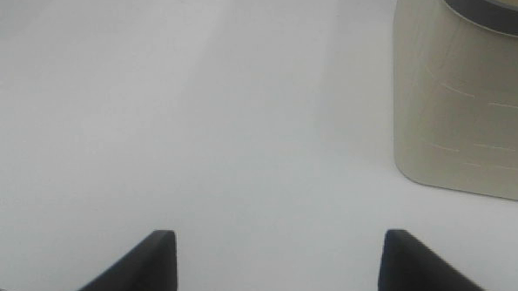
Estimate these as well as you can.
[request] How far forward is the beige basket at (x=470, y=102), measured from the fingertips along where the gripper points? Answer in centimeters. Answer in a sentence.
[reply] Projected onto the approach axis, the distance from the fingertips to the beige basket at (x=470, y=102) comes to 22.1 cm.
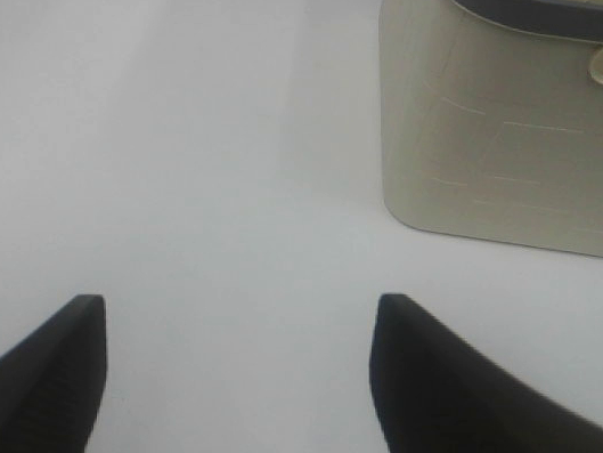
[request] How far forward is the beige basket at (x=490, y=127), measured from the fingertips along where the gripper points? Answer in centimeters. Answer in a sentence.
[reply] Projected onto the approach axis, the distance from the fingertips to the beige basket at (x=490, y=127) comes to 22.3 cm.
